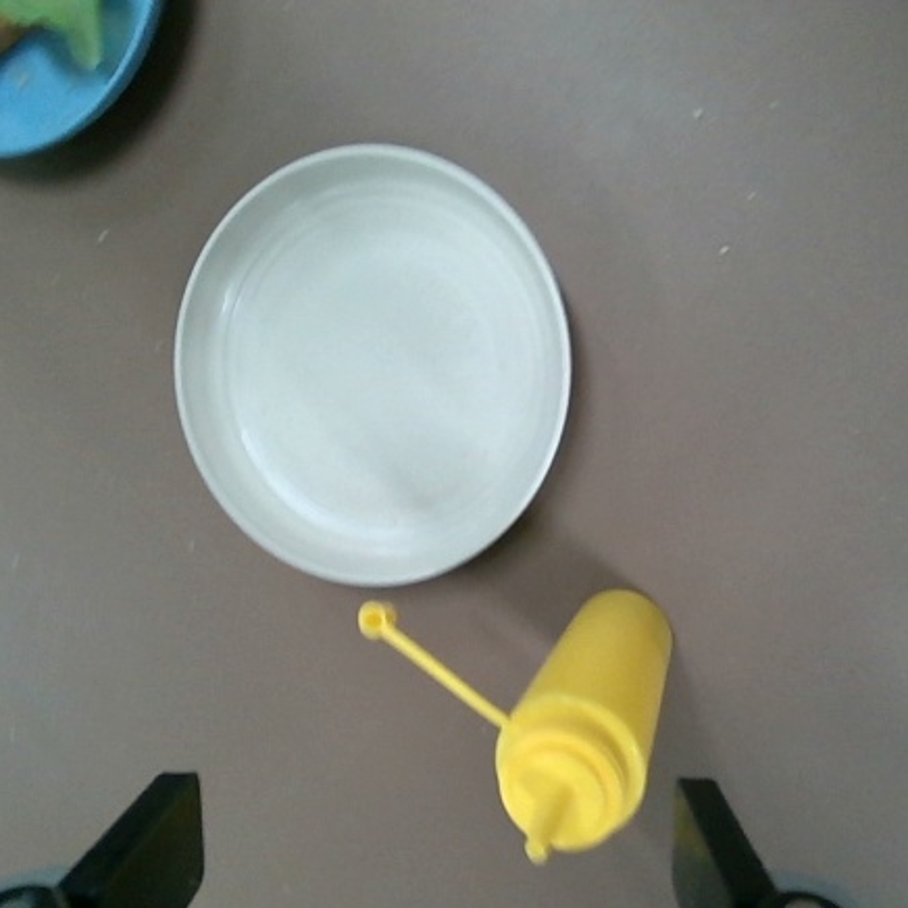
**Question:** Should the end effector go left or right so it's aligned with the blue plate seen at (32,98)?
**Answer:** Left

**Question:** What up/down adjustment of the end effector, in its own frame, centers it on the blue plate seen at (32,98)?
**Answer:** Up by 23.9 cm

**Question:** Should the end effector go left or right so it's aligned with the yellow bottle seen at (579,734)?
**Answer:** Right

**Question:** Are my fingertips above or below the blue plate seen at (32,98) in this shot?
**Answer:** Below

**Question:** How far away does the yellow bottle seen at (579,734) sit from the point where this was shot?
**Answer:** 24.0 cm

